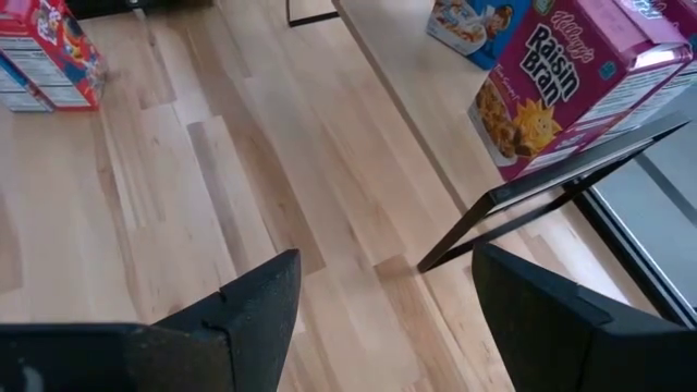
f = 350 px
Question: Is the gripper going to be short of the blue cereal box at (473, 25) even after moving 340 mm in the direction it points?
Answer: no

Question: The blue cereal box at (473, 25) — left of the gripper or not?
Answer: no

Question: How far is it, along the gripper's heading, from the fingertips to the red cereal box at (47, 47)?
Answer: 27.9 cm

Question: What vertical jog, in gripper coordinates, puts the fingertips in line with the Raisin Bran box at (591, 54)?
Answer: up: 6.1 cm

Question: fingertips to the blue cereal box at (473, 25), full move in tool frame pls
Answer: right: 9.0 cm, up: 8.7 cm and forward: 23.7 cm

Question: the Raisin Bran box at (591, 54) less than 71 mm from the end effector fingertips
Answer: no

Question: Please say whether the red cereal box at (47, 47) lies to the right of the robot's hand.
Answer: no

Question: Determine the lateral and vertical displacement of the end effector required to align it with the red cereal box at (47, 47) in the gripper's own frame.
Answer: left: 31.7 cm and up: 7.2 cm

